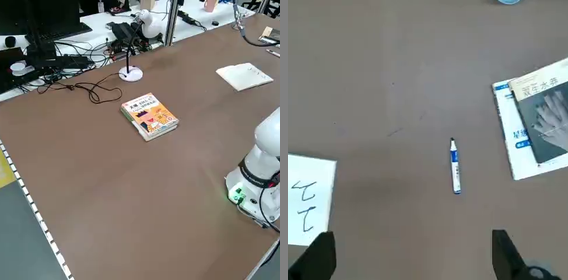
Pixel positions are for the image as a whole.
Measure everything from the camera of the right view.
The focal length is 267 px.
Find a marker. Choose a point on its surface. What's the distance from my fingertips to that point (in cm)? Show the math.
Where the fingertips would meet: pixel (416, 232), depth ≈ 15.6 cm
Marker: pixel (455, 167), depth ≈ 63.7 cm
Ahead = object depth - fingertip depth = 63.7 - 15.6 = 48.1 cm
Right of the fingertips ≈ 6.8 cm
Down from the fingertips ≈ 1.4 cm
Straight-line distance = √(ahead² + right² + down²) = √(48.1² + 6.8² + 1.4²) = 48.6 cm
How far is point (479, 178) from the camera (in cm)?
64.6
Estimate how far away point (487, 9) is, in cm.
61.2
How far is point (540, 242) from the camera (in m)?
0.67
